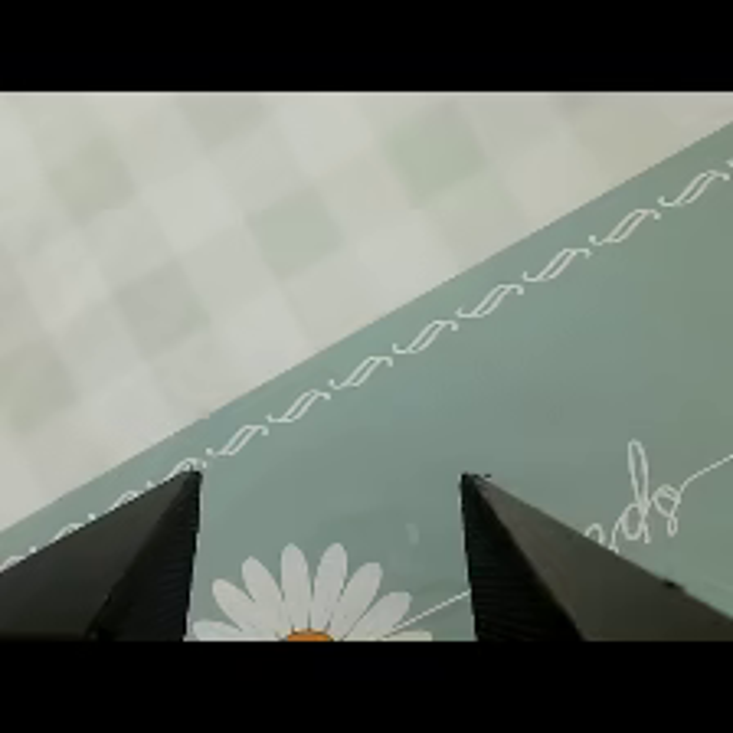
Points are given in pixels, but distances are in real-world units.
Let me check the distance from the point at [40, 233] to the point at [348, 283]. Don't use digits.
sixteen centimetres
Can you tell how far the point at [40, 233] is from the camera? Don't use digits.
forty centimetres
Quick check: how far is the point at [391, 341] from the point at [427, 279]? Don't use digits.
three centimetres
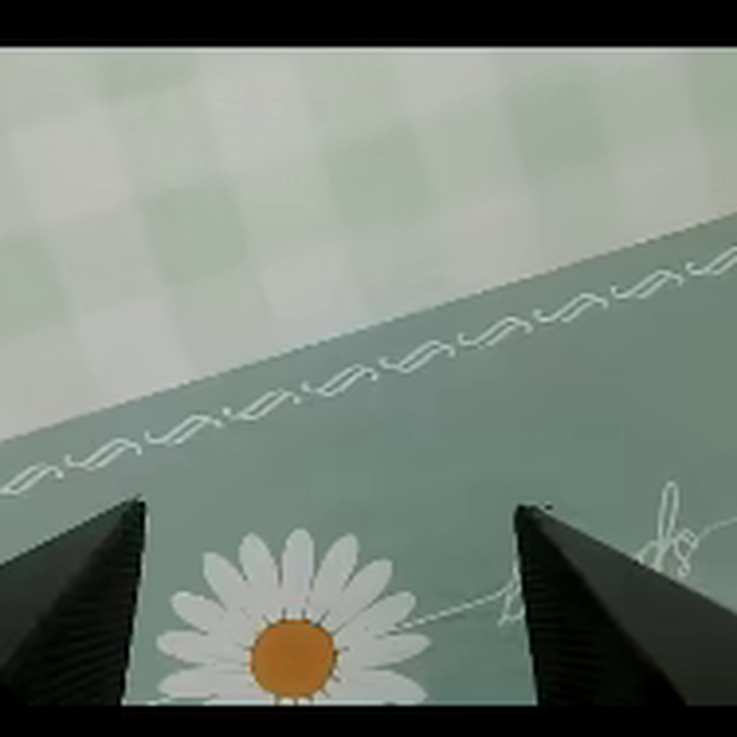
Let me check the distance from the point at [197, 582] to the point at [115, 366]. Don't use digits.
ten centimetres
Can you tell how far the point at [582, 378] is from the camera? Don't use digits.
forty-two centimetres
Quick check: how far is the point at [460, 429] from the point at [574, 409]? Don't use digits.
five centimetres
